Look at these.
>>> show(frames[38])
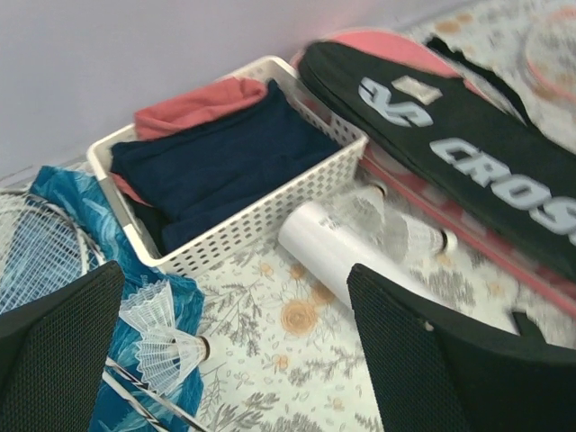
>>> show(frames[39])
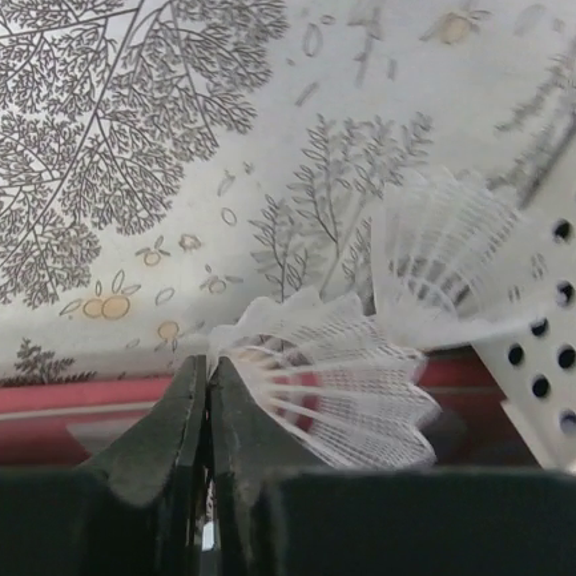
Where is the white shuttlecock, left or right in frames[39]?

Right.

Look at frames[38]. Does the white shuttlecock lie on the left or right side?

Left.

